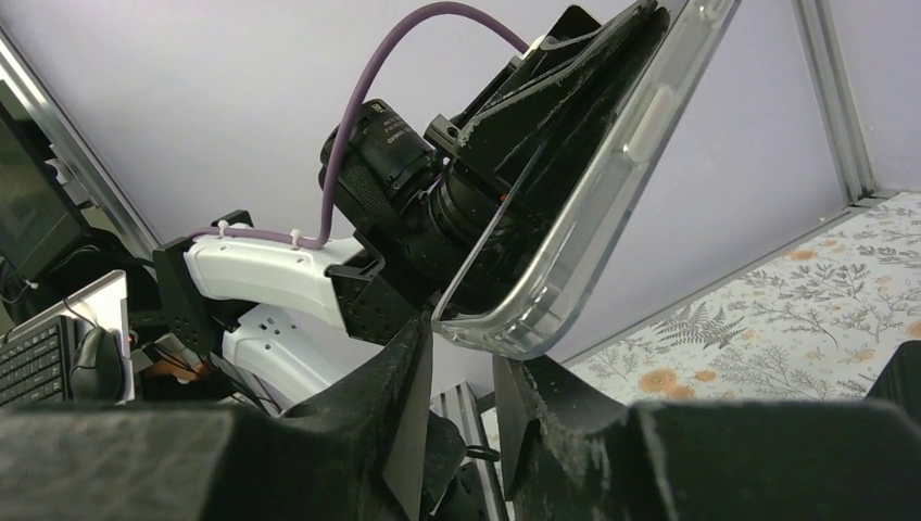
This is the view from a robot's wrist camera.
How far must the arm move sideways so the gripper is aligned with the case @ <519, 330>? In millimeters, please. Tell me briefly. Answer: For the case @ <519, 330>: 11 mm right.
